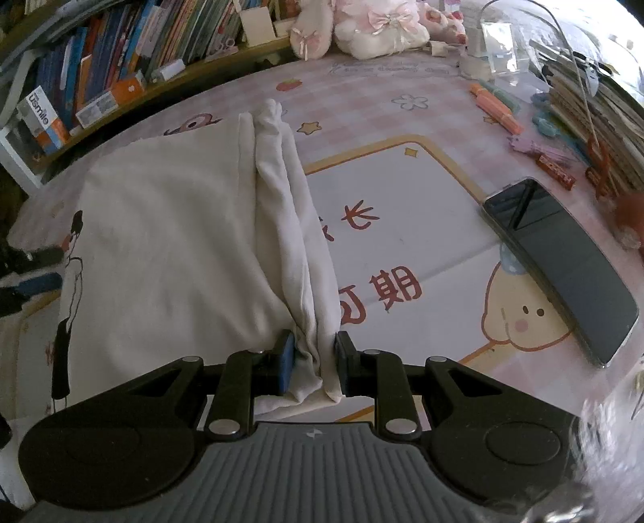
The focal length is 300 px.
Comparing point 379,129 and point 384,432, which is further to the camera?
point 379,129

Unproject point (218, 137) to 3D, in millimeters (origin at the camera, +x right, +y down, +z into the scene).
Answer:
(-88, -124, 258)

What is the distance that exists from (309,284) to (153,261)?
0.119m

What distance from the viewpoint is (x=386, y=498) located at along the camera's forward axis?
3.7cm

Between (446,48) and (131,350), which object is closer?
(131,350)

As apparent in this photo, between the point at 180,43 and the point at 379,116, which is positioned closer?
the point at 379,116

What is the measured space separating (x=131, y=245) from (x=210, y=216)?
0.070 meters

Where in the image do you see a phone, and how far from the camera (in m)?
(564,265), 0.156 m

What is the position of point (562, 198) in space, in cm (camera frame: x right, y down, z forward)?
(22.6, -6.3, 19.5)

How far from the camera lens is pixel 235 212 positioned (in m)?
0.200

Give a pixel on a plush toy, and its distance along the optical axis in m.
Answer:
(374, 28), 0.338 m

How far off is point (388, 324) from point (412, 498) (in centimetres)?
13.5

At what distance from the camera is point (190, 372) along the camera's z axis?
8.1 centimetres

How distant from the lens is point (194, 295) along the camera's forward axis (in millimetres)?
175

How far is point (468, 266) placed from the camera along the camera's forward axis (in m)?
0.179

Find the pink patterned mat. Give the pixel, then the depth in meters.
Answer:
(402,250), 0.194 meters

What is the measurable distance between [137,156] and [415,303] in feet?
0.955

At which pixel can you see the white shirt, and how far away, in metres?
(169, 241), 0.201 metres

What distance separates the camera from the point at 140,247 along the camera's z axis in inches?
7.90

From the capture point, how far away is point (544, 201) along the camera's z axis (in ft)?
0.604

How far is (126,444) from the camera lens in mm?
45
